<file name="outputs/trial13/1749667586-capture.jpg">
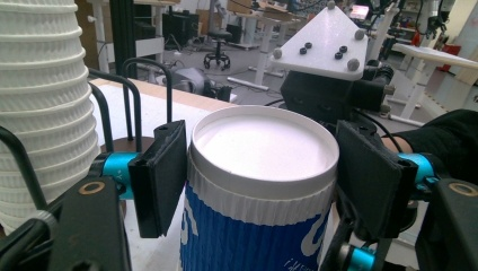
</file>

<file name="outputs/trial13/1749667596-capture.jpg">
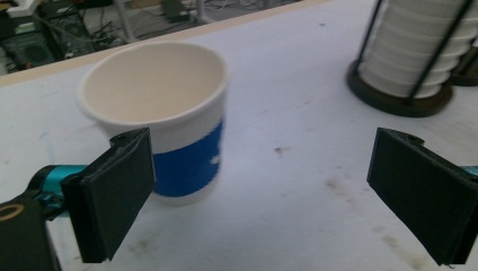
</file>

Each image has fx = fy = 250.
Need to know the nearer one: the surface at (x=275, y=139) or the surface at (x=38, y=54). the surface at (x=275, y=139)
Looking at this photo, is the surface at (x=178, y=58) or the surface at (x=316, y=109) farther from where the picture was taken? the surface at (x=316, y=109)
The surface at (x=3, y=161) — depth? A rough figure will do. about 209 mm
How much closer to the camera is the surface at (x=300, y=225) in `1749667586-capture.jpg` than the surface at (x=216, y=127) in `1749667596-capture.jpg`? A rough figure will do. 64 mm
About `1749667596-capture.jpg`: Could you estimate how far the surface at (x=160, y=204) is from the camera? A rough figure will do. about 179 mm
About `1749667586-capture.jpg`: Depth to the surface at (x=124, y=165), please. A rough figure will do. about 83 mm
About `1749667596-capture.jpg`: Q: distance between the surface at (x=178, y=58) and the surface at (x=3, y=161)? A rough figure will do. about 184 mm
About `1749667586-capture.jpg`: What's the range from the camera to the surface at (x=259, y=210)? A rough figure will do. about 78 mm
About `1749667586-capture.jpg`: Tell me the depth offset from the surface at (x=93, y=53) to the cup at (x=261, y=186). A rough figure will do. about -2285 mm
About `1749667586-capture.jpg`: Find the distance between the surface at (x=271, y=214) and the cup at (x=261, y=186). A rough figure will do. about 10 mm
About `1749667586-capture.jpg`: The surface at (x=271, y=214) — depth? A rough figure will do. about 79 mm
